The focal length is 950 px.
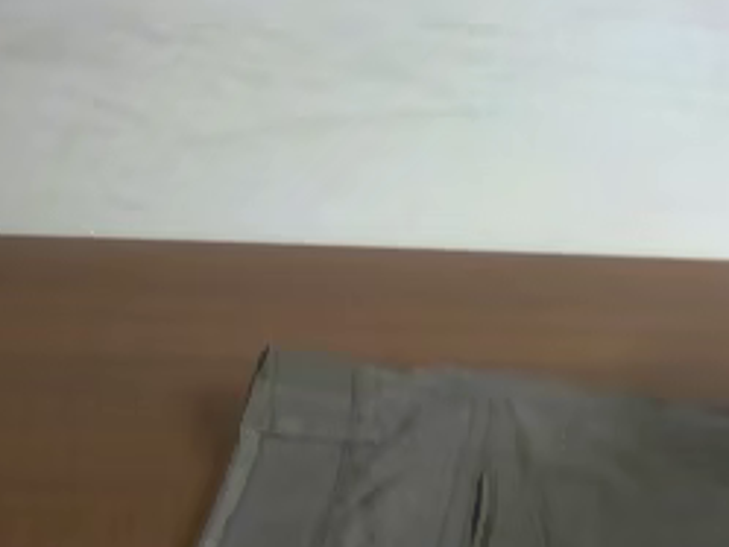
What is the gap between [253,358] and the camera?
1.612 ft

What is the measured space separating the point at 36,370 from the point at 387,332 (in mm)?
191

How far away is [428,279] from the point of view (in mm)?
605

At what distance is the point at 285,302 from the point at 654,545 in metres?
0.25

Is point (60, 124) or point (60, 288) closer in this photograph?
point (60, 288)

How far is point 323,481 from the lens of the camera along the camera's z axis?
40.4 centimetres

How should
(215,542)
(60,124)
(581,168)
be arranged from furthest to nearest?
(581,168), (60,124), (215,542)

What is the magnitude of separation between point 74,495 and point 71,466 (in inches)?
0.82

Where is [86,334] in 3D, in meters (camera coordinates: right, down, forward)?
(-0.148, 0.033, 0.495)

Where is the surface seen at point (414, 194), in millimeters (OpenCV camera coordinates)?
(31, -50, 631)

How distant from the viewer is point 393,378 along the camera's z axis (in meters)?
0.48

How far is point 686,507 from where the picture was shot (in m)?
0.41

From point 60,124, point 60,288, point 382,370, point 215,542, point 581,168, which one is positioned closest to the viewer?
point 215,542

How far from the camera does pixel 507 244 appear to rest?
2.153 feet

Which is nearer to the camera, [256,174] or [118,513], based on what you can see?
[118,513]

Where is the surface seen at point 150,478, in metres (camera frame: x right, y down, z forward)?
(-0.091, 0.087, 0.392)

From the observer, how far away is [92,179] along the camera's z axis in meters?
0.60

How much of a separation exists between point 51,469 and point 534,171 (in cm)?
37.6

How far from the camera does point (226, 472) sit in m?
0.40

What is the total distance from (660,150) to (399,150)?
0.17 m

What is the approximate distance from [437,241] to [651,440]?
23.2cm

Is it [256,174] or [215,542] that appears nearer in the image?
[215,542]

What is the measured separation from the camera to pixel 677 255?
2.225 feet
